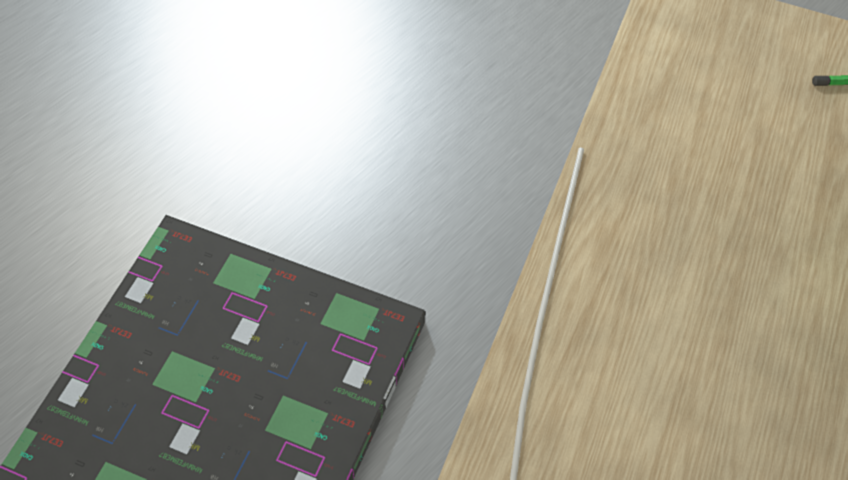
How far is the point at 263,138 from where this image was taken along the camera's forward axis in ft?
2.056

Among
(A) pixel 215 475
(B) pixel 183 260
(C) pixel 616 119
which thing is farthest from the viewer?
(C) pixel 616 119

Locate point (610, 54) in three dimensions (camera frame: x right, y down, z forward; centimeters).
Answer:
(12.7, -12.6, 66.7)

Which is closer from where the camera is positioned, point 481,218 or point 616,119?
point 481,218

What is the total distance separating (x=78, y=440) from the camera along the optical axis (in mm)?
504

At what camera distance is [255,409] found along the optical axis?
51.5 cm

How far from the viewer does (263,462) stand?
0.500m

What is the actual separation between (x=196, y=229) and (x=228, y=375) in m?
0.096

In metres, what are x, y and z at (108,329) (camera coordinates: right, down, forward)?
(-0.173, 0.049, 0.538)

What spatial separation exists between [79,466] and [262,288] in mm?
133

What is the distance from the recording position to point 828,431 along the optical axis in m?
0.526

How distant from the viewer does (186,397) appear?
518 mm

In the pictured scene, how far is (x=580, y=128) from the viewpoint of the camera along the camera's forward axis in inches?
24.91

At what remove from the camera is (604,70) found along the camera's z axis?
0.659m

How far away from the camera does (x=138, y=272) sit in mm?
557

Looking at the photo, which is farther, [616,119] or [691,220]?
[616,119]

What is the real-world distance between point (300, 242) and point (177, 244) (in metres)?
0.071

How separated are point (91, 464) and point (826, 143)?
47.9 centimetres

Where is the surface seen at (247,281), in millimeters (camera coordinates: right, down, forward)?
(-100, 23, 555)

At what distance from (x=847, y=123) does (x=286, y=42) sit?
1.230 ft

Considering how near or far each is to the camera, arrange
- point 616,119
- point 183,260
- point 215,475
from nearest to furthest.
point 215,475 < point 183,260 < point 616,119

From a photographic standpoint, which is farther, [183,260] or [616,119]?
[616,119]

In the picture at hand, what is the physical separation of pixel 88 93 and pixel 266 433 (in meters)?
0.276
